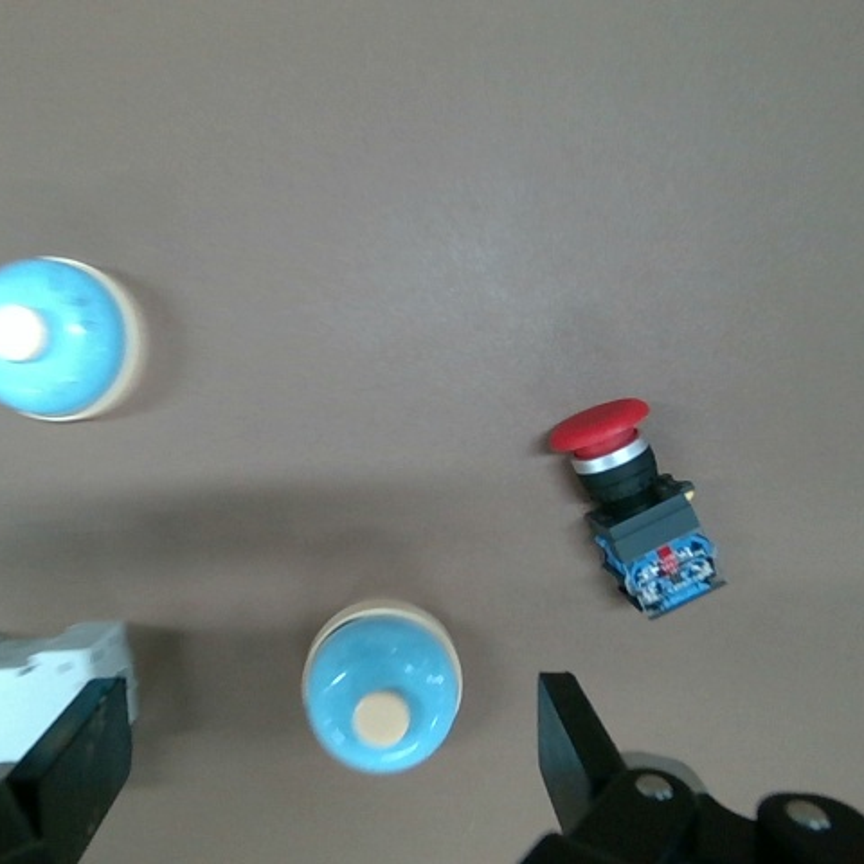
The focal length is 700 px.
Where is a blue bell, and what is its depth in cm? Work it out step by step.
Position in the image: (380, 686)
Opposite edges: (382, 602), (382, 773)
Apparent size = 773 - 602 = 171 px
Real size: about 6.3 cm
Distance from the camera = focal length * real size / apparent size = 700 * 6.3 / 171 = 25.8 cm
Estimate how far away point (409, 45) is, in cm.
27.4
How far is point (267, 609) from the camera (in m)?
0.290
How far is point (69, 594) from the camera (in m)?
0.289
